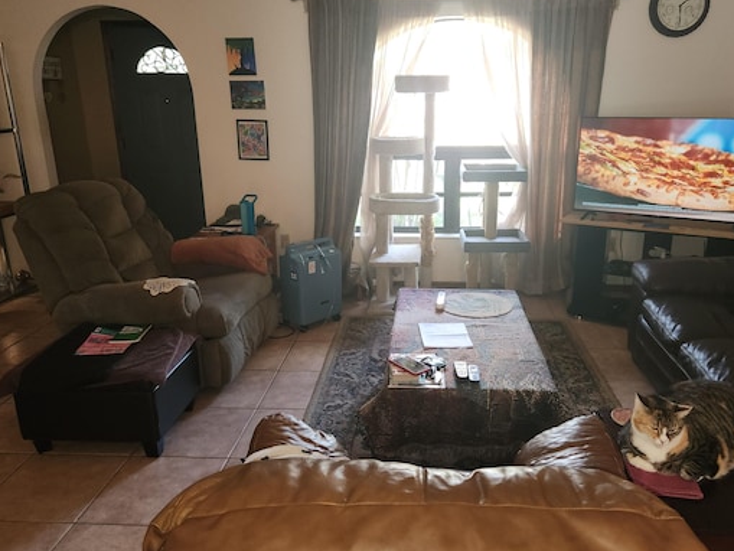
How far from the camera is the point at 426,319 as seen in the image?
3.11 meters

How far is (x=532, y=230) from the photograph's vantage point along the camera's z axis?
4521 mm

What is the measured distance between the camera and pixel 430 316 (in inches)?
124

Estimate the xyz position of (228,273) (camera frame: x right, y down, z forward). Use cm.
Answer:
(-85, -1, 386)

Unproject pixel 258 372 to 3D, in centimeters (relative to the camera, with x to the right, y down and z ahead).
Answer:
(-61, 56, 356)

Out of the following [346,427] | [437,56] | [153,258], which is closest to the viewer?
[346,427]

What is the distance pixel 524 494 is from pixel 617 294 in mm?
3758

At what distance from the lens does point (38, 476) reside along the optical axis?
265 cm

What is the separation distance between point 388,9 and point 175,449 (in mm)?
3119

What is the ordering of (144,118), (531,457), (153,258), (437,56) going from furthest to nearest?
1. (144,118)
2. (437,56)
3. (153,258)
4. (531,457)

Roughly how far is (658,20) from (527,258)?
183cm

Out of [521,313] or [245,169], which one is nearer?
[521,313]

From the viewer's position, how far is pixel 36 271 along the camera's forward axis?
3.17 m

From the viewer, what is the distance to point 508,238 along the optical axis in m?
4.38

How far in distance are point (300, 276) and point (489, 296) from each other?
4.10 feet

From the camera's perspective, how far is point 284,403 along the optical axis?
321 centimetres

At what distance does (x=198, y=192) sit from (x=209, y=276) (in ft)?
7.01

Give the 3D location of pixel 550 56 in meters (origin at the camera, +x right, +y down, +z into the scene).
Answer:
(1.25, -1.49, 4.19)

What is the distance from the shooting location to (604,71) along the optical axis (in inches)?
166

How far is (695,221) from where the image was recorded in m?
3.76

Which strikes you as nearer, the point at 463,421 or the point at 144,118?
the point at 463,421

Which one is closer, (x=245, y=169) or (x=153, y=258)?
(x=153, y=258)

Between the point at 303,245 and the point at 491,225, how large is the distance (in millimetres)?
1316
